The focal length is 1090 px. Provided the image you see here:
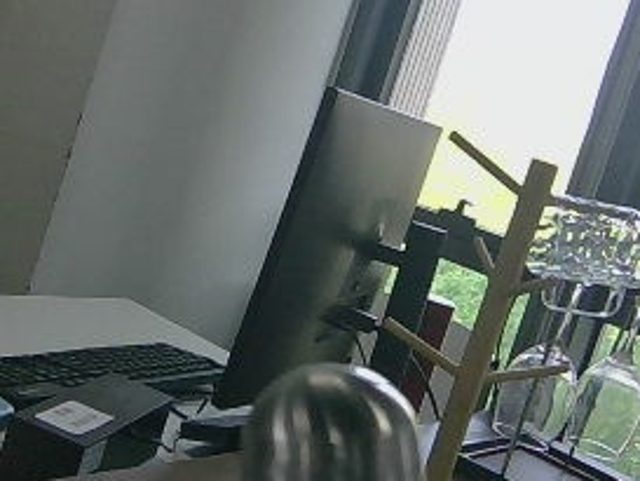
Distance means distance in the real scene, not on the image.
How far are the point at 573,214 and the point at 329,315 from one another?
331 mm

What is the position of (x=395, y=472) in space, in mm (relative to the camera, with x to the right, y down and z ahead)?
(9, 27, 127)

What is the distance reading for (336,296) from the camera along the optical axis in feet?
3.932

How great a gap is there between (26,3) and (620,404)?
1699 mm

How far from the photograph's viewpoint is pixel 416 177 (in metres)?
1.358

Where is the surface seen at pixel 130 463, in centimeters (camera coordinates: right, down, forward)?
(-20.1, 23.5, 115.4)

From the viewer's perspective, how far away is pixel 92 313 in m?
1.704

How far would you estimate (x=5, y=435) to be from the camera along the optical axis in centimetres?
102.4

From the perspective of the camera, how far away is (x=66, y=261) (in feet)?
8.058

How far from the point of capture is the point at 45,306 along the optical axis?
1.662m

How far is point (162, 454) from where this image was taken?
123.1cm

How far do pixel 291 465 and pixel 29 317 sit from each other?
1.512 m

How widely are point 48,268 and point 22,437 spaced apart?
144.1 cm

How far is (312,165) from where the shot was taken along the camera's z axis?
38.69 inches

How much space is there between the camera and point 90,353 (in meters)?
1.448

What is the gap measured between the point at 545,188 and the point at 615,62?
1.831ft

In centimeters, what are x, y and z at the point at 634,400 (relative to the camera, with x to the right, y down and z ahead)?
(35.1, 17.8, 125.2)

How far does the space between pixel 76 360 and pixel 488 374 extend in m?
0.609
